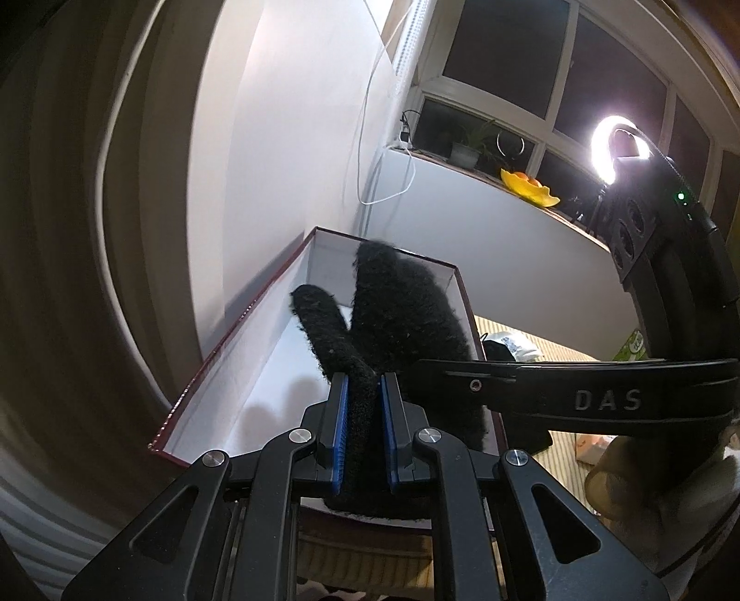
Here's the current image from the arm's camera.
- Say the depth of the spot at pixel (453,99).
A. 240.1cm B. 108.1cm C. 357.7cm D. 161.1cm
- B
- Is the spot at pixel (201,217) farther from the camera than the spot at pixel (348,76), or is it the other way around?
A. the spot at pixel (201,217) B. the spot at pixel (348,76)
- B
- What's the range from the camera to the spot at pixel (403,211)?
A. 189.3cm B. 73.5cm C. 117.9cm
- B
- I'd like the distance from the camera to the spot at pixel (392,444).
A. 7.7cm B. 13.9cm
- A
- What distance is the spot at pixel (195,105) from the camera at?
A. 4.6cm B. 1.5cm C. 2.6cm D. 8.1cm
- D
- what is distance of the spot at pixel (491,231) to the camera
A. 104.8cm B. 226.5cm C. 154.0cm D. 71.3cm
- D
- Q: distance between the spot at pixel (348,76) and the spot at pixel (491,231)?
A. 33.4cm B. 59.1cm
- B
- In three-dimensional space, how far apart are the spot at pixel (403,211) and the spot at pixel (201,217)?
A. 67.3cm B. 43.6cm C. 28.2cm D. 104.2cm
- A
